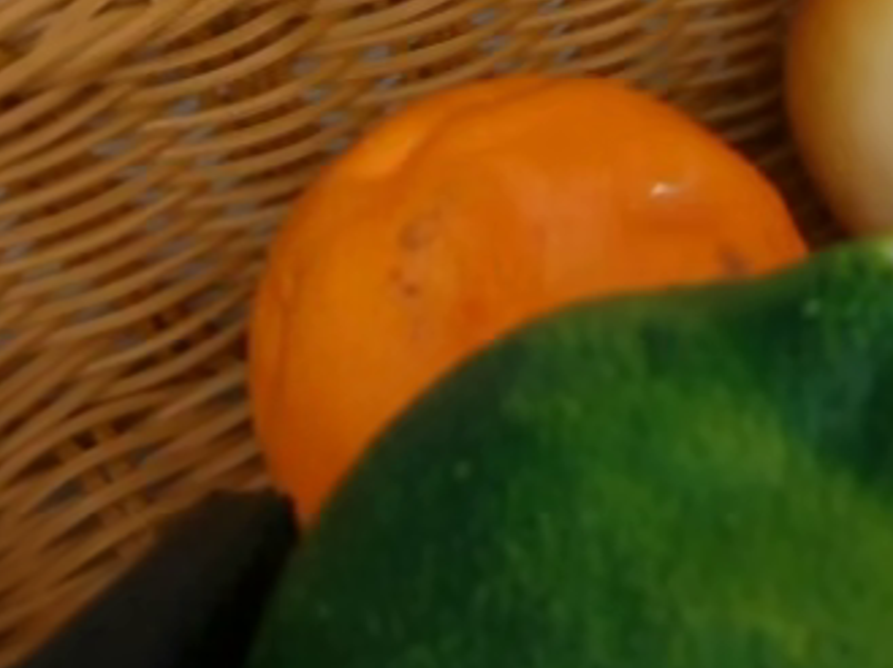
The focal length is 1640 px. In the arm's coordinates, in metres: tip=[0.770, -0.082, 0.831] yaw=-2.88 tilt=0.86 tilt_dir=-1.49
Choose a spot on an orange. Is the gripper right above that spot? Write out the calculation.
Orange: at (492, 245)
Going straight down, the gripper lands at: (726, 534)
Error right in the picture ≈ -0.013 m
Error up in the picture ≈ 0.043 m
Picture right, in the arm's axes = (cos(yaw), sin(yaw)) = (cos(-2.88), sin(-2.88)) = (-0.966, -0.259)
Picture up, in the arm's axes = (-sin(yaw), cos(yaw)) = (0.259, -0.966)
Move = error right × picture right + error up × picture up = -0.013 × (-0.966, -0.259) + 0.043 × (0.259, -0.966) = (0.024, -0.038) m
New position = tip + move = (0.770, -0.082) + (0.024, -0.038) = (0.794, -0.120) m
Distance to move = √(0.024² + (-0.038)²) = 0.045 m
Lined up (within 0.02 m)? 0.045 ≥ 0.02, so no
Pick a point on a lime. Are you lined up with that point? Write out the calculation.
Lime: at (777, 560)
Going straight down, the gripper lands at: (726, 534)
Error right in the picture ≈ -0.008 m, ignoring height (the point only appears right of the landing spot because of the viewpoint)
Error up in the picture ≈ -0.010 m
Picture right, in the arm's axes = (cos(yaw), sin(yaw)) = (cos(-2.88), sin(-2.88)) = (-0.966, -0.259)
Picture up, in the arm's axes = (-sin(yaw), cos(yaw)) = (0.259, -0.966)
Move = error right × picture right + error up × picture up = -0.008 × (-0.966, -0.259) + (-0.010) × (0.259, -0.966) = (0.005, 0.012) m
New position = tip + move = (0.770, -0.082) + (0.005, 0.012) = (0.775, -0.070) m
Distance to move = √(0.005² + 0.012²) = 0.013 m
Lined up (within 0.02 m)? 0.013 < 0.02, so yes
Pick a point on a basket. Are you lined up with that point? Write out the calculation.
Basket: at (47, 153)
Going straight down, the gripper lands at: (726, 534)
Error right in the picture ≈ -0.067 m
Error up in the picture ≈ 0.059 m
Picture right, in the arm's axes = (cos(yaw), sin(yaw)) = (cos(-2.88), sin(-2.88)) = (-0.966, -0.259)
Picture up, in the arm's axes = (-sin(yaw), cos(yaw)) = (0.259, -0.966)
Move = error right × picture right + error up × picture up = -0.067 × (-0.966, -0.259) + 0.059 × (0.259, -0.966) = (0.080, -0.040) m
New position = tip + move = (0.770, -0.082) + (0.080, -0.040) = (0.850, -0.122) m
Distance to move = √(0.080² + (-0.040)²) = 0.089 m
Lined up (within 0.02 m)? 0.089 ≥ 0.02, so no
